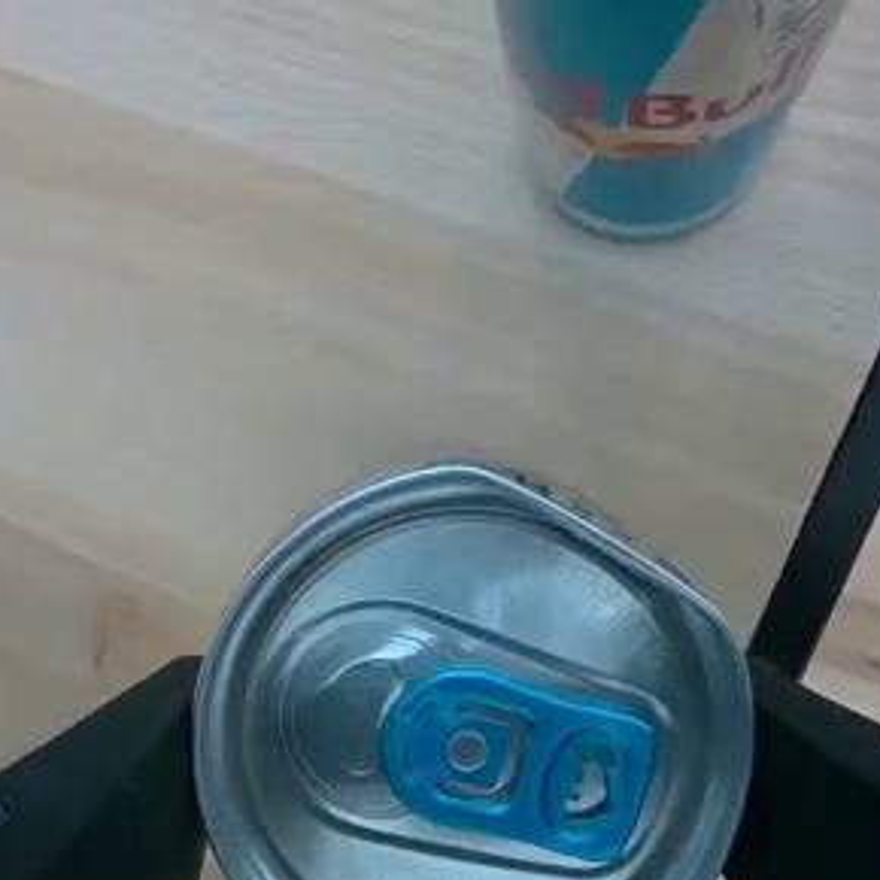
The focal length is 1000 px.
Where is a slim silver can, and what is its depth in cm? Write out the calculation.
Location: (471, 702)
Opposite edges: (223, 626), (717, 873)
Size in the image = sqrt((717 - 223)^2 + (873 - 626)^2) = 552 px
Actual size ≈ 5.1 cm
Depth = focal length * actual size / size in the image = 1000 * 5.1 / 552 = 9.2 cm
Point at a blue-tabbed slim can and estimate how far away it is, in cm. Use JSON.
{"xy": [663, 80], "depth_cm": 13.5}
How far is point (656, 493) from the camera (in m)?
0.214
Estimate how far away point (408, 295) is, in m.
0.221
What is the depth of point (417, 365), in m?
0.222
